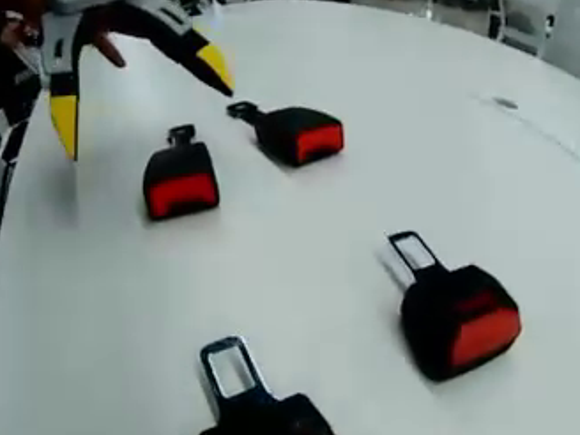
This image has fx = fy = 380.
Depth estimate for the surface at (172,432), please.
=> I'd say 13.3 centimetres.
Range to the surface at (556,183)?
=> 29.6 centimetres.
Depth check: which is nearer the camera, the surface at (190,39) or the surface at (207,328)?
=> The surface at (207,328) is nearer.
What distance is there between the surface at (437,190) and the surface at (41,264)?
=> Straight line: 29.5 centimetres.
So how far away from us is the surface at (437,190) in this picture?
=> Approximately 27.2 centimetres.
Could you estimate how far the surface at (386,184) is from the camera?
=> The depth is 27.6 centimetres.
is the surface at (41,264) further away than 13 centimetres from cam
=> Yes
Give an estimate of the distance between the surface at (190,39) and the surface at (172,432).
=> Just about 27.7 centimetres.
